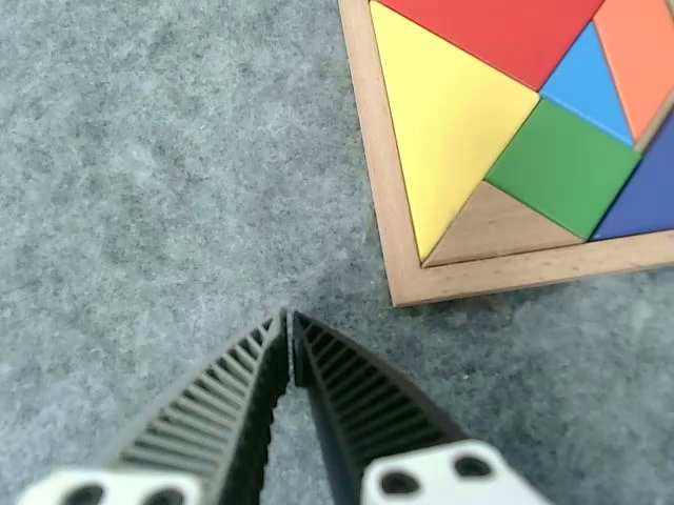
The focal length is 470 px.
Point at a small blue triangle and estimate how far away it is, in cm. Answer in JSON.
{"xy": [581, 86], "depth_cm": 15.6}
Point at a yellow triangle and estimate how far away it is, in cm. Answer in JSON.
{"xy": [457, 109], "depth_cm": 15.6}
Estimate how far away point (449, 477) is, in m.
0.071
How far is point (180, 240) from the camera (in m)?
0.161
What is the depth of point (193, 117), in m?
0.172
